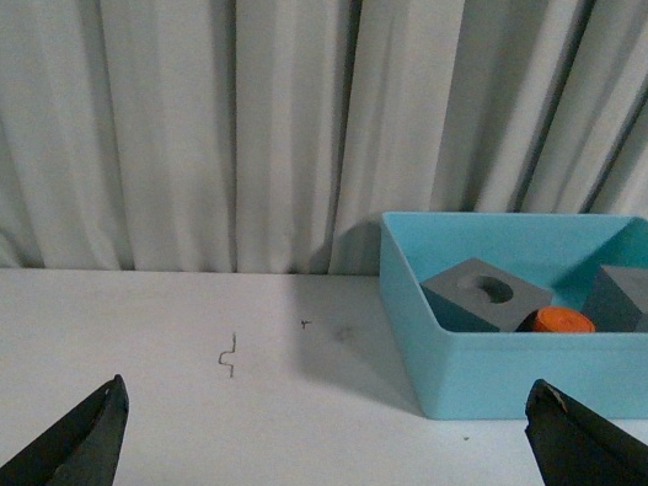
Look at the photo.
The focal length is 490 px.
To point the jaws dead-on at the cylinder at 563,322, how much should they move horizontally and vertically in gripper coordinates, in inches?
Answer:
You'd move 9.8 inches to the right and 6.9 inches down.
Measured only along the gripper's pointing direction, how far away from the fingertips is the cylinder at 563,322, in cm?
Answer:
Roughly 27.4 centimeters ahead of the tips.
